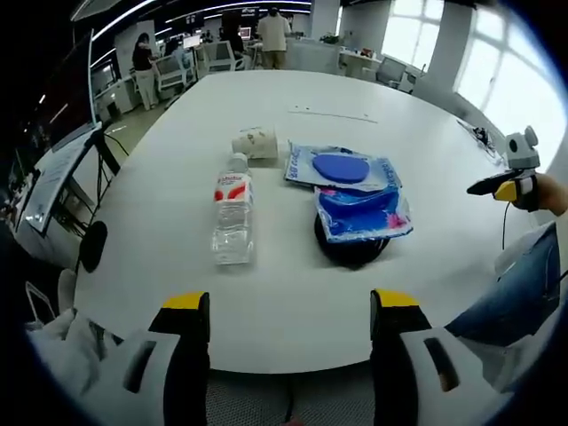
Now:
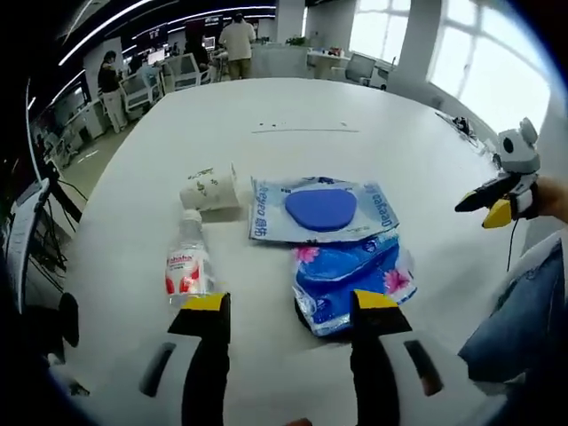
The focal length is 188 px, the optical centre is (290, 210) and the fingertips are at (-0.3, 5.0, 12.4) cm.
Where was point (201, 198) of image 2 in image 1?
[249, 145]
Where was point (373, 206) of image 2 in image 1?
[382, 172]
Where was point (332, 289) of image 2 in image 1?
[345, 216]
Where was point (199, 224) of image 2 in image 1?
[245, 163]
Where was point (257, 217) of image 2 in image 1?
[291, 165]
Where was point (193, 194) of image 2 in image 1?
[243, 142]
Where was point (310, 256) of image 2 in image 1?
[329, 194]
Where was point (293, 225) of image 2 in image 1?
[318, 175]
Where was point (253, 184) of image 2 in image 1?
[289, 144]
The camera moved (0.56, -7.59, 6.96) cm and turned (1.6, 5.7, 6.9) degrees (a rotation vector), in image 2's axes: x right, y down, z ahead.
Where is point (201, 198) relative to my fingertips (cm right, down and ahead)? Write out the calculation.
Same point in image 1: (249, 145)
Lens distortion: too large to triangulate
Estimated depth: about 23.0 cm
Right of the camera: about -11.8 cm
Down from the camera: about -1.6 cm
Offset = (right, down, depth) - fingertips = (-11.8, -1.6, 23.0) - (-0.3, 5.0, 12.4) = (-11.5, -6.6, 10.6) cm
Would closing now pinch that exact spot? no
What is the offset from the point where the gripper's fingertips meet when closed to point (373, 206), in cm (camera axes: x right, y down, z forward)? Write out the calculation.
Same point in image 1: (382, 172)
Lens distortion: too large to triangulate
Estimated depth: about 26.8 cm
Right of the camera: about 12.7 cm
Down from the camera: about -0.7 cm
Offset = (right, down, depth) - fingertips = (12.7, -0.7, 26.8) - (-0.3, 5.0, 12.4) = (13.0, -5.7, 14.4) cm
Would closing now pinch that exact spot? no
